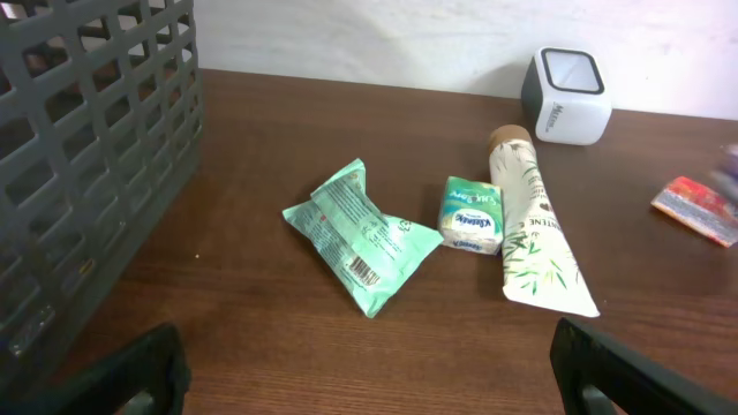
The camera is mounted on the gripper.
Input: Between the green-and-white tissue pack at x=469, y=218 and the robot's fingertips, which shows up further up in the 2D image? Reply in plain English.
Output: The green-and-white tissue pack at x=469, y=218 is further up in the 2D image.
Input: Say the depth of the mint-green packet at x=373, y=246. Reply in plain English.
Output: About 27.4 centimetres.
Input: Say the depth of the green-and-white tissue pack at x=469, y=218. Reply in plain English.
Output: About 32.2 centimetres.
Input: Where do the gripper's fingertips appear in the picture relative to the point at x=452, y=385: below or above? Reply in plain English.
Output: The gripper's fingertips appear above the point at x=452, y=385 in the picture.
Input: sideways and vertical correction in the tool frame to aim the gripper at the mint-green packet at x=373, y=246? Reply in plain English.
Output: The in-plane displacement from the gripper axis to the mint-green packet at x=373, y=246 amounts to 0.2 centimetres right and 7.3 centimetres down.
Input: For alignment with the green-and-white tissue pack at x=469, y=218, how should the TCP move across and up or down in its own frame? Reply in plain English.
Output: The gripper should go 8.6 centimetres right and 7.8 centimetres down.
